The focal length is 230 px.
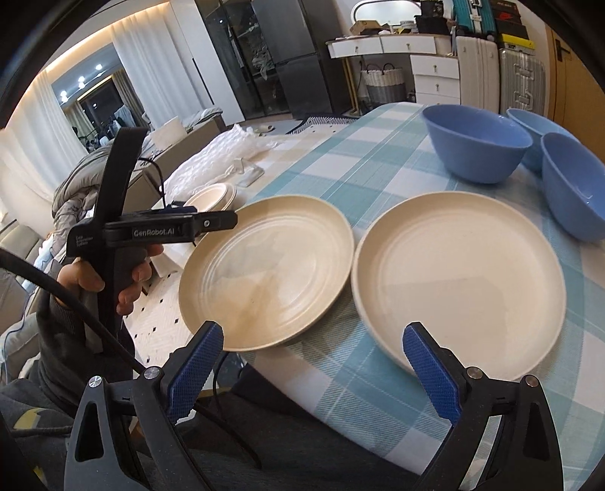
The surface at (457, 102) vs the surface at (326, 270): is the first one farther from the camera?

Yes.

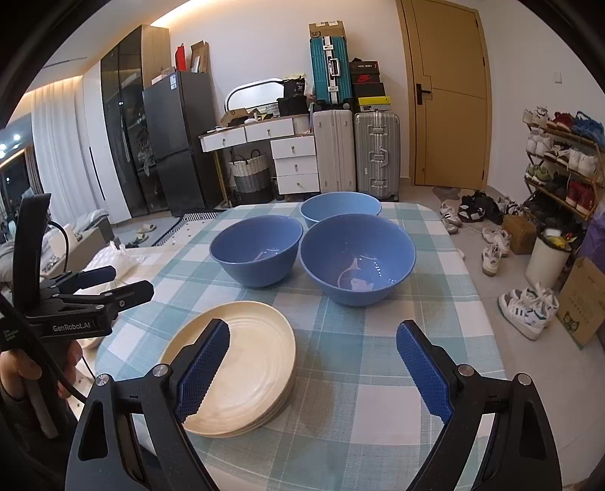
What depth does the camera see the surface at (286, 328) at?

About 0.287 meters.

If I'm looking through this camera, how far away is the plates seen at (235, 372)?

About 0.281 meters.

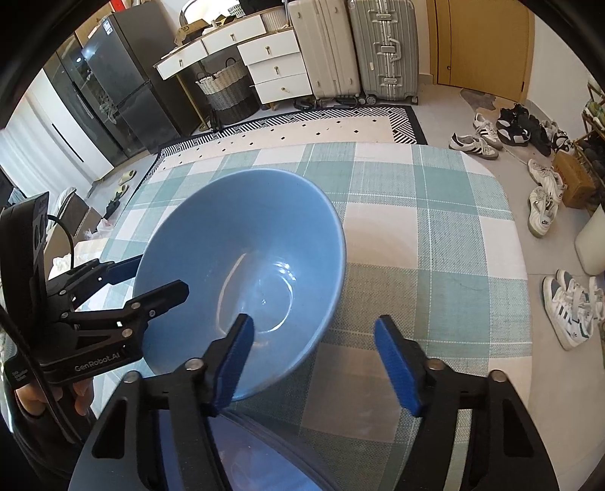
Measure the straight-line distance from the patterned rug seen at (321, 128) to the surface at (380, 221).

About 1.173 meters.

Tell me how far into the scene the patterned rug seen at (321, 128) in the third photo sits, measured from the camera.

About 1.176 meters.

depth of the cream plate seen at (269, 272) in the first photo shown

About 0.272 meters.

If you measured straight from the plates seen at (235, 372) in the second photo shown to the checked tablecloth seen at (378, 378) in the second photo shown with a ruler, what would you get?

About 0.193 meters.

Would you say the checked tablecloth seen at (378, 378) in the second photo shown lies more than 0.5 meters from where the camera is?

No.

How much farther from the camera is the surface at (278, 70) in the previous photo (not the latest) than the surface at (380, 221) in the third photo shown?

1.446 meters.

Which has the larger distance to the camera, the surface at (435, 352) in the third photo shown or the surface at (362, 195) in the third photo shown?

The surface at (362, 195) in the third photo shown.

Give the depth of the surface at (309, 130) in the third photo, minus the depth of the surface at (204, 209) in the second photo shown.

-0.987 meters.

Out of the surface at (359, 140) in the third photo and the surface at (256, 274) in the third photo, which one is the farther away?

The surface at (359, 140) in the third photo.

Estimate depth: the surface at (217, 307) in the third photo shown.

About 0.213 meters.

